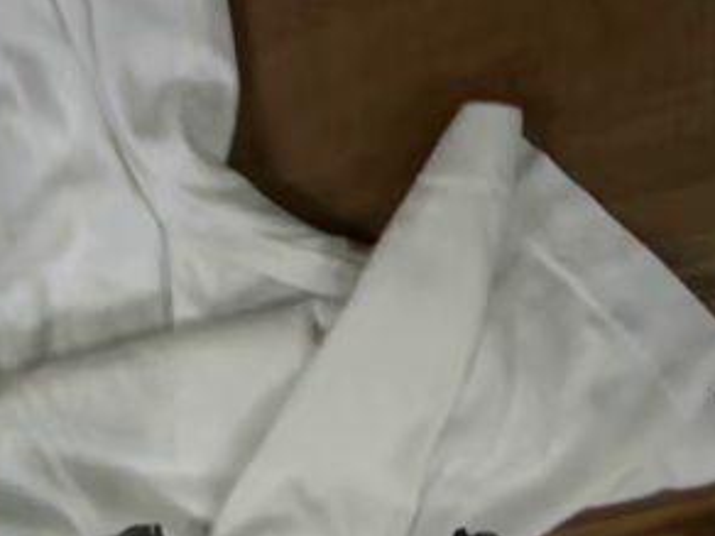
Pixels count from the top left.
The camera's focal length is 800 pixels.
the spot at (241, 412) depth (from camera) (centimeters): 25
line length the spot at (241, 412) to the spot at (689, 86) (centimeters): 16
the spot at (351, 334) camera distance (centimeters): 22
